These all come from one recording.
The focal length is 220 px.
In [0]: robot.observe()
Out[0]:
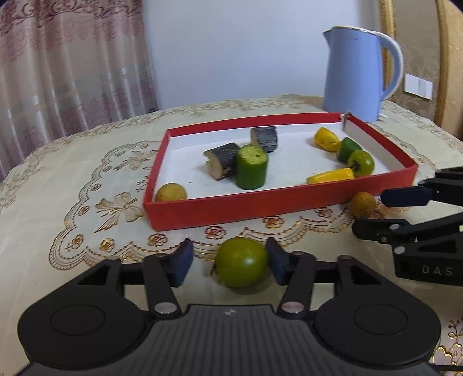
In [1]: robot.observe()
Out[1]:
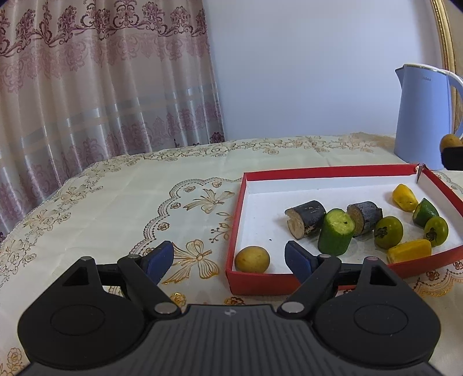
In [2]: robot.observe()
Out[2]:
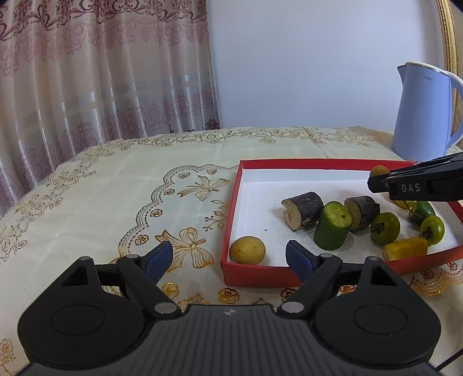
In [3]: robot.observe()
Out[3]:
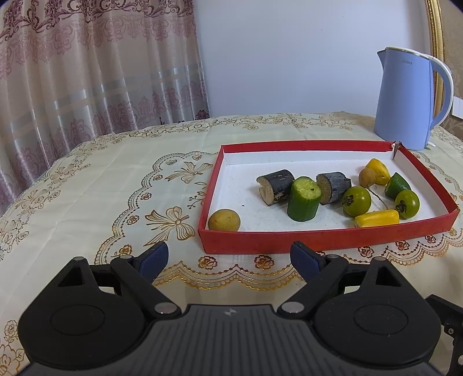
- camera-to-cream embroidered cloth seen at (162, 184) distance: 324 mm
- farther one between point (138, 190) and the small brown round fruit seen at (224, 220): point (138, 190)
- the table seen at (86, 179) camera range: 378 mm
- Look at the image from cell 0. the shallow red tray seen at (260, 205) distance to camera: 188 mm
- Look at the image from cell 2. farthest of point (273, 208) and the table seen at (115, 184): the table seen at (115, 184)
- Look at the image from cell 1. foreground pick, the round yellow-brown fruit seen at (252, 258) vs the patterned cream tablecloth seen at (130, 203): the round yellow-brown fruit
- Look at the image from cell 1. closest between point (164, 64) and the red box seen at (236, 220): the red box seen at (236, 220)
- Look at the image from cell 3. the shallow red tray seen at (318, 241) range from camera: 181 mm
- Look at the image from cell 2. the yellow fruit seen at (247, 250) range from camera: 179 mm
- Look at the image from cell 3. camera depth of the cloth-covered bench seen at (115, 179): 360 mm
